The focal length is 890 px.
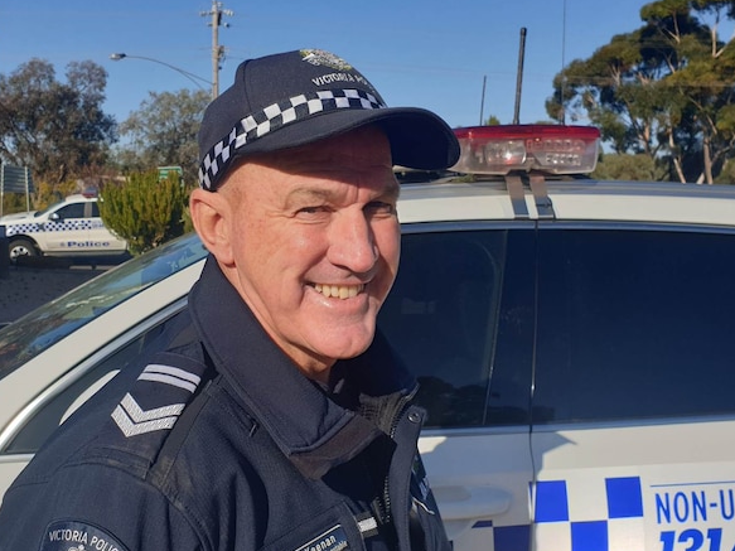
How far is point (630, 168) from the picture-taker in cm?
3283

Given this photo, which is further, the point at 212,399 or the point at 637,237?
the point at 637,237

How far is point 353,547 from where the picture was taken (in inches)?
45.0

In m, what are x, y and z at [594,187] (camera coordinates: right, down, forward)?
(0.63, -0.24, 2.51)

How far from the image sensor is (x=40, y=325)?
242 centimetres

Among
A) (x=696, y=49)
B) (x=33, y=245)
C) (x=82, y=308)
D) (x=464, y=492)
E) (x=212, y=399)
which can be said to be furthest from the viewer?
(x=696, y=49)

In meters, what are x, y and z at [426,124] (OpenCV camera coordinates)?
(0.09, -0.23, 1.36)

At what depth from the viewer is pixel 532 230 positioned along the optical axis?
7.48ft

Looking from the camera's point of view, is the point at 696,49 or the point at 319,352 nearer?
the point at 319,352

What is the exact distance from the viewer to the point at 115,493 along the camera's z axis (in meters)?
0.96

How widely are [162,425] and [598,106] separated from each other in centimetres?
3591

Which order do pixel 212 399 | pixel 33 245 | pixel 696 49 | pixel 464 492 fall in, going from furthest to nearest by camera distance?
1. pixel 696 49
2. pixel 33 245
3. pixel 464 492
4. pixel 212 399

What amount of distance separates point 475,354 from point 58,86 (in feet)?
128

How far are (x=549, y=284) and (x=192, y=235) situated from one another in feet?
3.51

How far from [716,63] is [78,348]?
3328cm

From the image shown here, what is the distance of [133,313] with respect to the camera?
2.06 m

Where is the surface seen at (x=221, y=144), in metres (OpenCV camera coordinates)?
(-0.21, -0.19, 1.26)

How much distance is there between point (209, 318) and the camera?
4.05 feet

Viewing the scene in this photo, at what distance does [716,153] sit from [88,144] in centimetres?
2576

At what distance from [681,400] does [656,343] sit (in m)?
0.15

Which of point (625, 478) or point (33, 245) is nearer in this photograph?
point (625, 478)

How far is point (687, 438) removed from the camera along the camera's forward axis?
2.11 m

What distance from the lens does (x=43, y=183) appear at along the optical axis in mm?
37763
